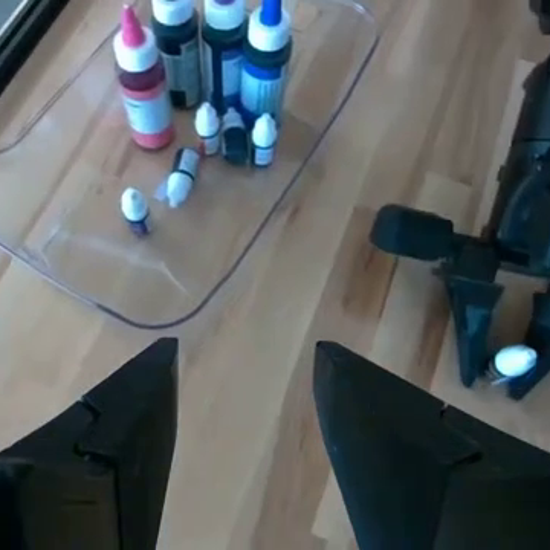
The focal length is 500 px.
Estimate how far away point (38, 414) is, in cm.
33.0
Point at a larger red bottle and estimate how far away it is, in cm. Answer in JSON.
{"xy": [136, 52], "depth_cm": 31.7}
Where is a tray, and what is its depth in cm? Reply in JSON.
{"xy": [150, 280], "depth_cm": 36.5}
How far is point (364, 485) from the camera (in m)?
0.082
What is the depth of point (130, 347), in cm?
34.6
